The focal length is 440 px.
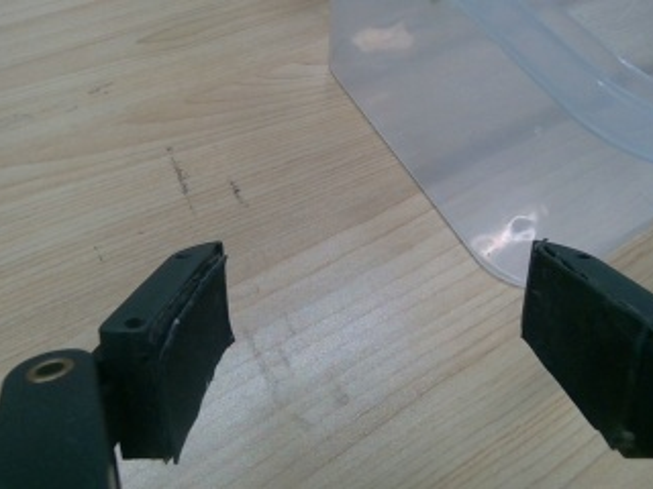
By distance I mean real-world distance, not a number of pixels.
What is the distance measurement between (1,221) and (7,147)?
4.2cm

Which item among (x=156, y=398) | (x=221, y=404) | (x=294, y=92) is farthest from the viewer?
(x=294, y=92)

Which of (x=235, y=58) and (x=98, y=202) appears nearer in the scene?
(x=98, y=202)

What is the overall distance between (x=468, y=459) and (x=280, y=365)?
7.4cm

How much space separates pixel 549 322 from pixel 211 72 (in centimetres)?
21.3

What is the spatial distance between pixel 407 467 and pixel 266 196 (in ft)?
0.407

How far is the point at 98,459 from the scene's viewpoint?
0.162 feet

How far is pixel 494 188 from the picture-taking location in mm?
207

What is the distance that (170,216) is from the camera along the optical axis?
7.72 inches

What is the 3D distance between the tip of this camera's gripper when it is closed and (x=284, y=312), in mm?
72

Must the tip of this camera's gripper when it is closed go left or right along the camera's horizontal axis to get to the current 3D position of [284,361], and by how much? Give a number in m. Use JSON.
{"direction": "left", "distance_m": 0.027}

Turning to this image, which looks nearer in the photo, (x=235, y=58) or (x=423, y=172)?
(x=423, y=172)

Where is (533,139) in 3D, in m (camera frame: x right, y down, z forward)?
(0.105, -0.053, 0.222)

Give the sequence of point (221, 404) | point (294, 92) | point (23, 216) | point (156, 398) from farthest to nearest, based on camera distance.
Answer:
point (294, 92)
point (23, 216)
point (221, 404)
point (156, 398)

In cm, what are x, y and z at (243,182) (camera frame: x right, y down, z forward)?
(-3.8, -2.9, 20.6)

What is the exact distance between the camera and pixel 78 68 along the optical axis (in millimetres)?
237

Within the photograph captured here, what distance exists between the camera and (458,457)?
154mm

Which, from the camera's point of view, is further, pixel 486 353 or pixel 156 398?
pixel 486 353

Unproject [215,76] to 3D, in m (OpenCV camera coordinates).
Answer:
(-0.059, -0.090, 0.237)

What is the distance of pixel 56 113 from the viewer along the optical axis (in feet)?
0.728

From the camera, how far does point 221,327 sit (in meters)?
0.098

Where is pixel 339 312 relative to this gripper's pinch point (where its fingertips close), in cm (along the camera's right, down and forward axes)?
(-0.5, 2.0, 6.4)

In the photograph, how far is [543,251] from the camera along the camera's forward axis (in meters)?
0.090

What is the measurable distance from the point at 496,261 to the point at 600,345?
11.9 centimetres

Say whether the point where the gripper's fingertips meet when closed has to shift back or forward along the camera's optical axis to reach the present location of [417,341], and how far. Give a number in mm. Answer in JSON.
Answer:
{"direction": "forward", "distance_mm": 59}

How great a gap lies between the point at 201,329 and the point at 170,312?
13 mm

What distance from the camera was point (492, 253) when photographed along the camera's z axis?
191 mm
